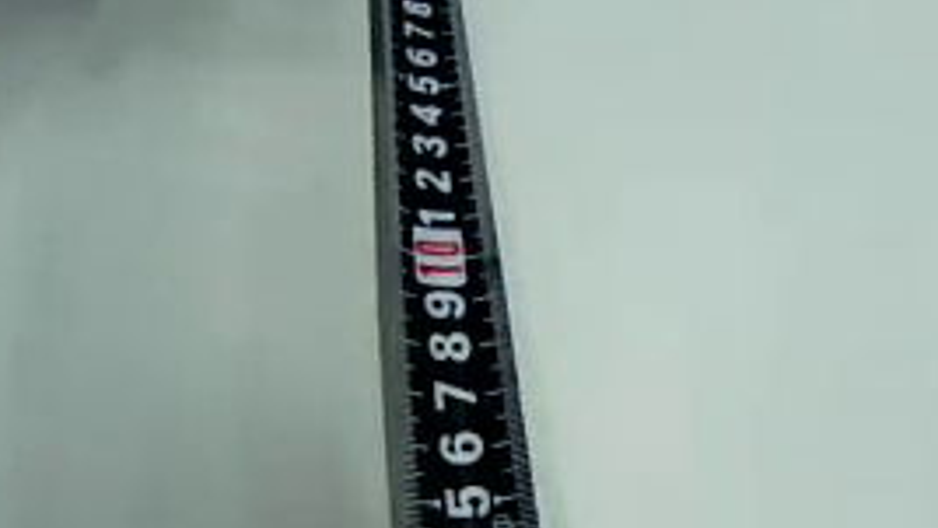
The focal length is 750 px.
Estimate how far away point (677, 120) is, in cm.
17.2
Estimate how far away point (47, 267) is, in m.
0.166
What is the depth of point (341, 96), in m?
0.179
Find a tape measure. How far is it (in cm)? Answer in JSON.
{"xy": [467, 515], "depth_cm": 12.5}
